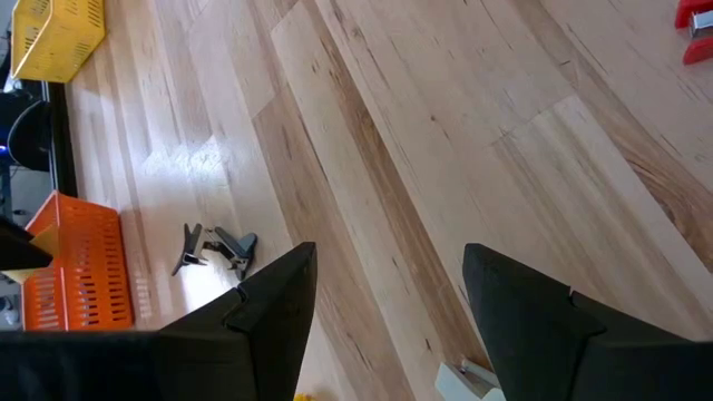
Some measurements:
Question: Please report how much more distance separates the camera from point (199, 238) than from point (592, 70). [centimeters] Round it.
Answer: 10 centimetres

Question: What's the camera's distance to point (323, 301) (centimeters)? Round it.
Answer: 22 centimetres

Question: Point (72, 261) or point (357, 76): which one is nearer the camera?
Answer: point (357, 76)

Question: Report the point-to-point distance between point (72, 261) and point (323, 301). [centimeters] Round it.
Answer: 27 centimetres

Question: How far from the camera would you say point (673, 19) is (centimeters)? Round it.
Answer: 14 centimetres

Question: Kindly provide the distance between point (386, 94) and point (199, 238). [centimeters] Round it.
Answer: 16 centimetres

